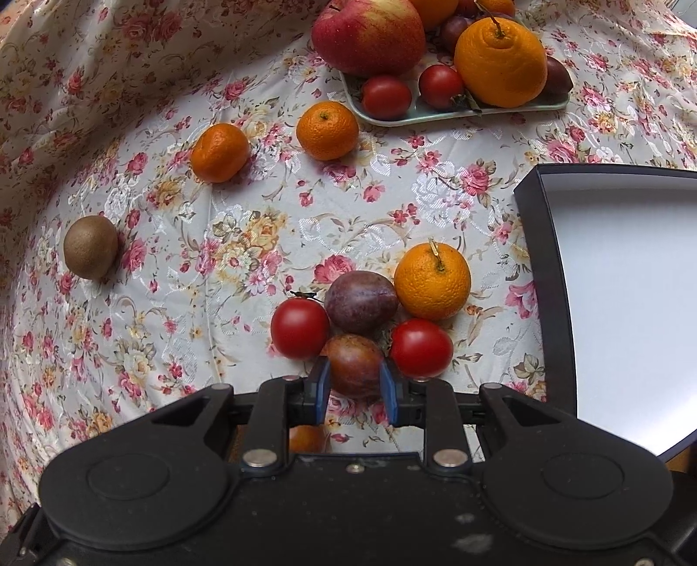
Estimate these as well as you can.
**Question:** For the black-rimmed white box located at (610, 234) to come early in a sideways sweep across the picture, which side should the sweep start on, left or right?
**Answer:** right

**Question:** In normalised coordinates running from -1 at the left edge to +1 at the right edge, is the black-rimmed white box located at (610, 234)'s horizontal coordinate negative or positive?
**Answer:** positive

